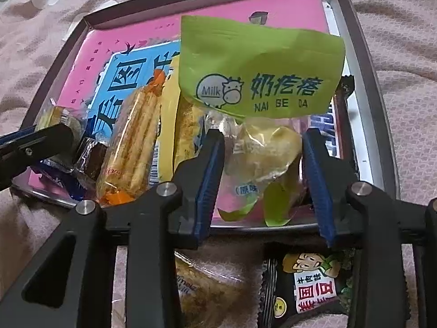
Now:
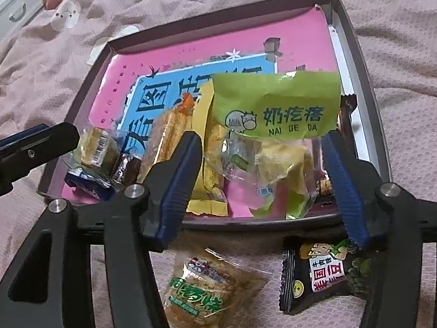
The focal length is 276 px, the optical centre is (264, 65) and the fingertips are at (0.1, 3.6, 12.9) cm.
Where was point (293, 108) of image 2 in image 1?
[288, 77]
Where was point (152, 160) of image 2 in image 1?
[116, 147]
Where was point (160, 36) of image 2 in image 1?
[138, 10]
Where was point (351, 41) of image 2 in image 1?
[349, 17]
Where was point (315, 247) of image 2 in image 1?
[302, 259]
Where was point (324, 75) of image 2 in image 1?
[327, 38]
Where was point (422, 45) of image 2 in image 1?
[429, 25]
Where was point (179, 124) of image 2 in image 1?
[148, 105]
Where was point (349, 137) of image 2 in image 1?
[345, 125]
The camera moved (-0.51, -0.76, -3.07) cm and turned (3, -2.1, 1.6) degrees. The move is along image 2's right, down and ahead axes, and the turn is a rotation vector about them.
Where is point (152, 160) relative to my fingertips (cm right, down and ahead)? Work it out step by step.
Match in image 1: (116, 147)
Lens distortion: too large to triangulate
Depth by eye ≈ 17.9 cm
Right of the camera ≈ -8.1 cm
Down from the camera ≈ 6.9 cm
Offset = (right, down, depth) − fingertips = (-8.1, 6.9, 17.9) − (0.1, 3.6, 12.9) = (-8.2, 3.3, 5.0) cm
Between the fingers? no
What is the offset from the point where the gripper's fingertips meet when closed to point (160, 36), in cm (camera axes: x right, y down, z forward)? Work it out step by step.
Match in image 1: (138, 10)
Lens distortion: too large to triangulate
Depth by eye ≈ 33.0 cm
Right of the camera ≈ -13.1 cm
Down from the camera ≈ -3.6 cm
Offset = (right, down, depth) − fingertips = (-13.1, -3.6, 33.0) − (0.1, 3.6, 12.9) = (-13.2, -7.2, 20.1) cm
Between the fingers? no
